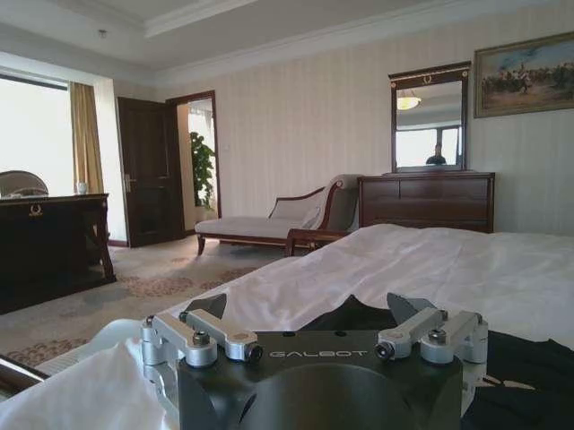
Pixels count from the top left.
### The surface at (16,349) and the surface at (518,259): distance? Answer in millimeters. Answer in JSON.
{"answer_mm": 2362}

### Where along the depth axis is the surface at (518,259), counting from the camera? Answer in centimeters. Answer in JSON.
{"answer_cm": 105.2}

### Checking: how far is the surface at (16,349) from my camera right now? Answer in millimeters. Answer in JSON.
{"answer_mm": 1877}

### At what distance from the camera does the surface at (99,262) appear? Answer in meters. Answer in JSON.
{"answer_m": 3.371}

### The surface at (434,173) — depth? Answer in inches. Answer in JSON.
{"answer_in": 116.6}

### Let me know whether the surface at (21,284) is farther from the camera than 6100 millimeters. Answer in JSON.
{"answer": false}

